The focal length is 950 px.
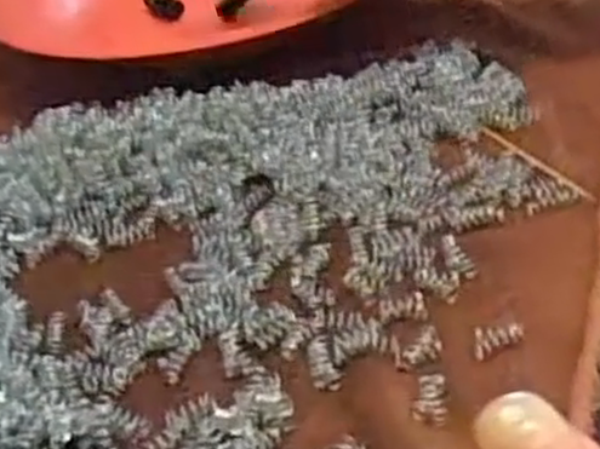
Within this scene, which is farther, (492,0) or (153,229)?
(492,0)

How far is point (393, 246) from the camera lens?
28.0cm

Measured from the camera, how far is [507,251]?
276mm

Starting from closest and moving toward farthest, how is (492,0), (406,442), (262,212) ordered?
1. (406,442)
2. (262,212)
3. (492,0)

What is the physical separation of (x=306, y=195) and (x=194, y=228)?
0.037m

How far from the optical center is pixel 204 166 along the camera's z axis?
0.325 m

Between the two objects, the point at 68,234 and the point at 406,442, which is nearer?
the point at 406,442

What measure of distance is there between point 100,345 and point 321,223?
2.97 inches

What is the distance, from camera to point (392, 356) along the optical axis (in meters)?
0.248

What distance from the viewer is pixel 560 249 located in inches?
10.71

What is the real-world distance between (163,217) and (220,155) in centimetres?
2.9

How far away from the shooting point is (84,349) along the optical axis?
272 millimetres

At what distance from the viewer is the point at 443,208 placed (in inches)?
11.41

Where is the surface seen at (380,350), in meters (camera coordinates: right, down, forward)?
(0.021, 0.033, 0.250)

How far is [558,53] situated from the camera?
1.161 ft

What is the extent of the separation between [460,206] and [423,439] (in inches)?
3.41

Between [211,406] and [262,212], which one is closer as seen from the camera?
[211,406]

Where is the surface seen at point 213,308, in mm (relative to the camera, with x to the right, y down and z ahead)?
(-24, 24, 274)

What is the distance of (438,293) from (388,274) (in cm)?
1.7

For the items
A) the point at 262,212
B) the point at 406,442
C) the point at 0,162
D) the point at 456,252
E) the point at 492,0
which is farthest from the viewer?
the point at 492,0

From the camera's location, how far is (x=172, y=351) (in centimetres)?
26.5

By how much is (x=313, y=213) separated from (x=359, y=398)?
0.247ft

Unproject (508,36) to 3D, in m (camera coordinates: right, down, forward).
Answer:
(0.083, -0.075, 0.369)
